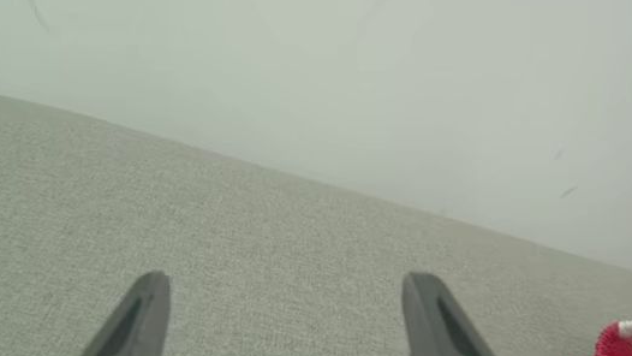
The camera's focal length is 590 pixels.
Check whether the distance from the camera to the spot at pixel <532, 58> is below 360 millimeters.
no

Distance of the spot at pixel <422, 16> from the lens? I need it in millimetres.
548

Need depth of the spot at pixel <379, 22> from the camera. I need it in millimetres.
549

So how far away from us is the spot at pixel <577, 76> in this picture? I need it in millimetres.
572

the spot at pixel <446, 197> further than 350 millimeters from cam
yes

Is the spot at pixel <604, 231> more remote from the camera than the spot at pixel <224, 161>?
yes

